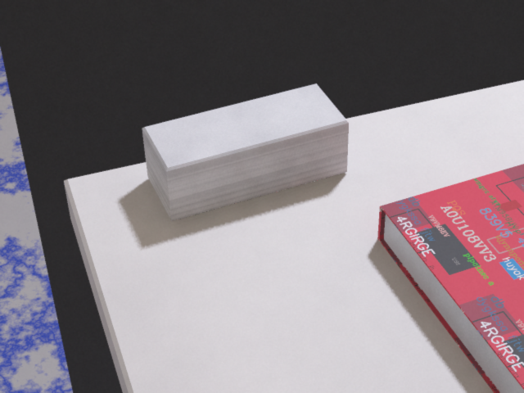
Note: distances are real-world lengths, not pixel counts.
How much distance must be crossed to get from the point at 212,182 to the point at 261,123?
0.040m

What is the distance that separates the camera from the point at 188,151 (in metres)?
0.507

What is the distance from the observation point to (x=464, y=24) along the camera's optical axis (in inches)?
34.73

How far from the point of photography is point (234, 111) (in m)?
0.532

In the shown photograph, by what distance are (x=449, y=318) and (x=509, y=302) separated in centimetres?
2.9

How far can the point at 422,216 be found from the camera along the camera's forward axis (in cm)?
48.5

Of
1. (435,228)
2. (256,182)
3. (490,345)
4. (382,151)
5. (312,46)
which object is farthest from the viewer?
(312,46)

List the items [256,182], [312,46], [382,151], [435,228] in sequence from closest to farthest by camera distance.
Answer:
[435,228] < [256,182] < [382,151] < [312,46]

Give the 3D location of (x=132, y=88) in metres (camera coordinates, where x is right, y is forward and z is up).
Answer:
(-0.101, 0.815, 0.084)

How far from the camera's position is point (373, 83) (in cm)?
89.0

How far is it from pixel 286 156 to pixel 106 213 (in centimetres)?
9.4

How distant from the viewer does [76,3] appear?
0.755 m

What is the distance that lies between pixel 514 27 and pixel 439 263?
0.495 m

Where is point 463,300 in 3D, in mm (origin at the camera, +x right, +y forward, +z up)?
(85, 443, -44)

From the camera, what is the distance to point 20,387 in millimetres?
1303

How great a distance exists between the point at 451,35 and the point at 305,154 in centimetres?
40.2

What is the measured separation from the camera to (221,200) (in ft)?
1.712

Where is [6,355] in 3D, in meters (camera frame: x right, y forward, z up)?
(-0.327, 1.344, -0.204)

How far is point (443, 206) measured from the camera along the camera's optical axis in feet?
1.608

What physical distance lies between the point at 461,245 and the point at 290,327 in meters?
0.085

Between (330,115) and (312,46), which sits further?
(312,46)

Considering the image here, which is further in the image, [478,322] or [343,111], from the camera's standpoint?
[343,111]

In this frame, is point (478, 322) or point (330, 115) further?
point (330, 115)
